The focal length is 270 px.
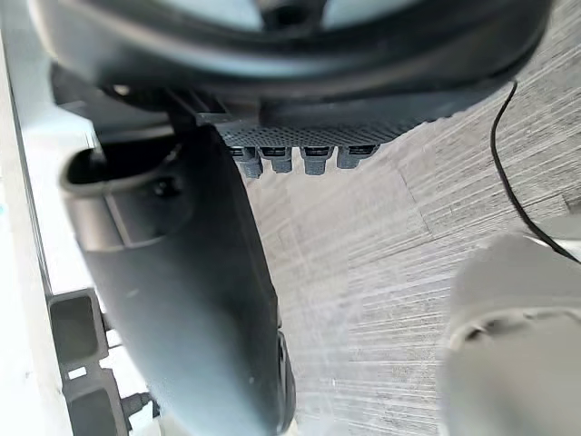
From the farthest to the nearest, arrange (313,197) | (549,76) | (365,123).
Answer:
(313,197) > (549,76) > (365,123)

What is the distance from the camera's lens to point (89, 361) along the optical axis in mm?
934

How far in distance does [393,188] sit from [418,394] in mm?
566

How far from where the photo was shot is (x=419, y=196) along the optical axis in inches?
26.60

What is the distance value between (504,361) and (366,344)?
0.738 m

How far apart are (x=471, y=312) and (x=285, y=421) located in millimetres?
144

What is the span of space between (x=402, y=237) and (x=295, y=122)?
28.38 inches

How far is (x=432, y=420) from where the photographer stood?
2.367ft

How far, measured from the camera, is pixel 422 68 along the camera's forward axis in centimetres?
4.7

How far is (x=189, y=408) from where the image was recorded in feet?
0.218

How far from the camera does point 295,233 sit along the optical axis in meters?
1.049

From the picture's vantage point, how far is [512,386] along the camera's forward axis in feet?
0.571

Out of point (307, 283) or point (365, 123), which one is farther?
point (307, 283)

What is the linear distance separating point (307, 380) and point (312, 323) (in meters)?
0.264

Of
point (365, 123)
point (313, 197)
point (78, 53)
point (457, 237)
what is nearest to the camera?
point (78, 53)

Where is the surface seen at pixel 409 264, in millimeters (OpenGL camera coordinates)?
(300, -116, -716)

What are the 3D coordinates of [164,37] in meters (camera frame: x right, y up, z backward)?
(-0.019, 0.027, -0.041)

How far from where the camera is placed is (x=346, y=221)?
0.856m

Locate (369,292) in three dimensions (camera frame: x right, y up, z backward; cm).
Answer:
(22.4, -21.7, -82.2)

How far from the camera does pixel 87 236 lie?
0.047m

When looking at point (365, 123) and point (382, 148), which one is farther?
point (382, 148)

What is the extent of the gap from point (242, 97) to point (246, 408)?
0.238ft

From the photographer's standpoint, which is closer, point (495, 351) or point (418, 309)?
point (495, 351)
